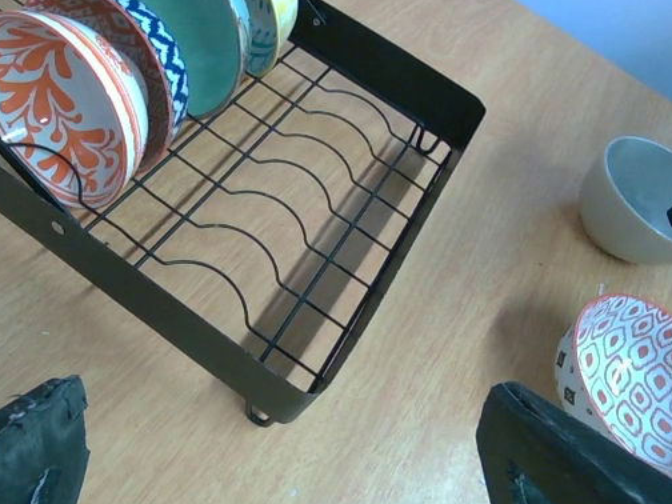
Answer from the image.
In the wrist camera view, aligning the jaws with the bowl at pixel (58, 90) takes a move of 145 millimeters to the left and 6 millimeters up.
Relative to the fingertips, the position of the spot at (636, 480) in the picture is lower.
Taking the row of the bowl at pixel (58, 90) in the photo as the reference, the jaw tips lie below it.
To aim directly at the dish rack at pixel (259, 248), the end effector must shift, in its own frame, down.
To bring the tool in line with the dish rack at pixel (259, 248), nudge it left.
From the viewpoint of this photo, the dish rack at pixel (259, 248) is 353 millimeters away.
